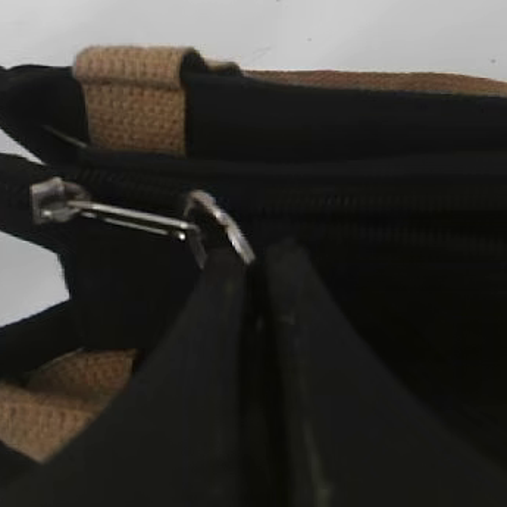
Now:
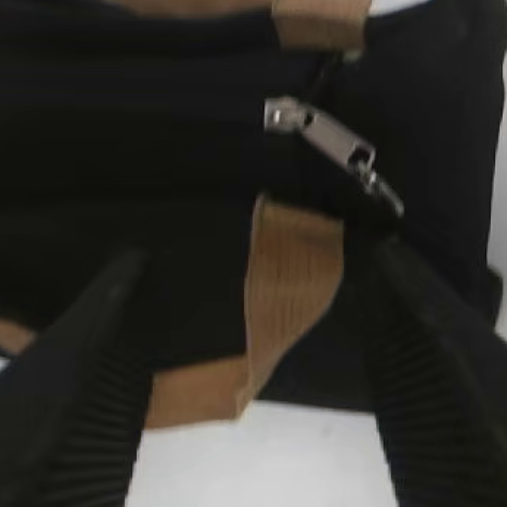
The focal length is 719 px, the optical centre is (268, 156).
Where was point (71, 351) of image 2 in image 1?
on the gripper
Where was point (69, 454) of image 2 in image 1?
on the gripper
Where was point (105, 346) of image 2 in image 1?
on the gripper
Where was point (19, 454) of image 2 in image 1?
on the gripper
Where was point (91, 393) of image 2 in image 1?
on the gripper
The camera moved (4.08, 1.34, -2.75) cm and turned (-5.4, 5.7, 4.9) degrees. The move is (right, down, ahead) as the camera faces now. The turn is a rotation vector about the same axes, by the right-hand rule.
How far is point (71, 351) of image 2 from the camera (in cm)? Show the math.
Match in image 1: it moves with the camera, so can't triangulate
Depth ≈ 8.6 cm
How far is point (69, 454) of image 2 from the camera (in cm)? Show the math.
Match in image 1: it moves with the camera, so can't triangulate
Depth ≈ 7.2 cm
